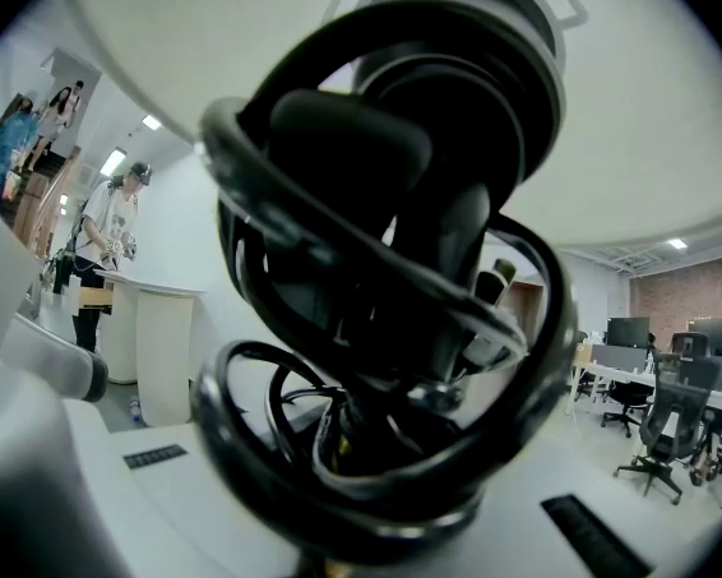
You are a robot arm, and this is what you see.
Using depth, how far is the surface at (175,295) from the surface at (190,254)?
59.1 cm.

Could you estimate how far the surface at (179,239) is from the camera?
108.5 cm.

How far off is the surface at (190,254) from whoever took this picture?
109.0 cm.

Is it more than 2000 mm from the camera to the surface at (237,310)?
No.

